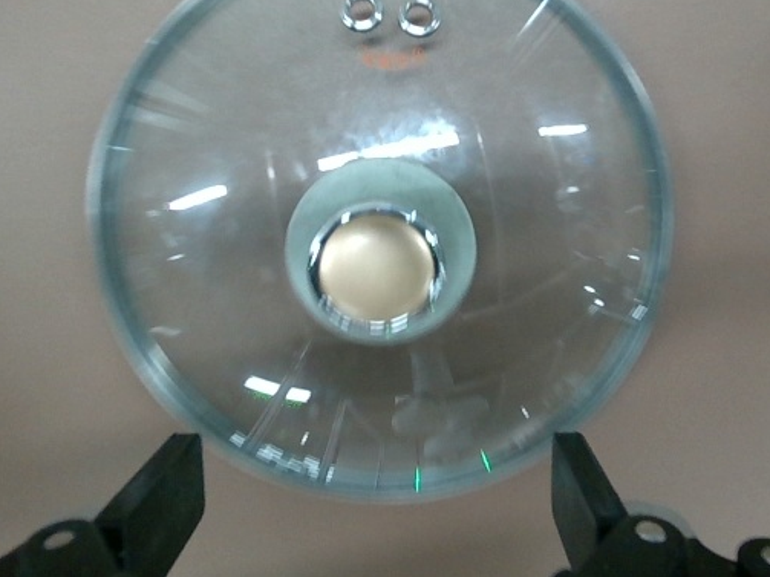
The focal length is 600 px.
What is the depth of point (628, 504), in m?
0.277
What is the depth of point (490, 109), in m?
0.242
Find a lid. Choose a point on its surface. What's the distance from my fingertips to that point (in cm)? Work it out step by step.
Where the fingertips would meet: pixel (379, 446), depth ~ 16.4 cm
Lid: pixel (378, 199), depth ~ 19.9 cm
Forward = object depth - fingertip depth = 19.9 - 16.4 = 3.5 cm
Right of the fingertips ~ -0.2 cm
Down from the fingertips ~ -7.0 cm
Straight-line distance = sqrt(forward**2 + right**2 + down**2) = sqrt(3.5**2 + (-0.2)**2 + (-7.0)**2) = 7.8 cm
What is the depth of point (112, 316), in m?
0.252
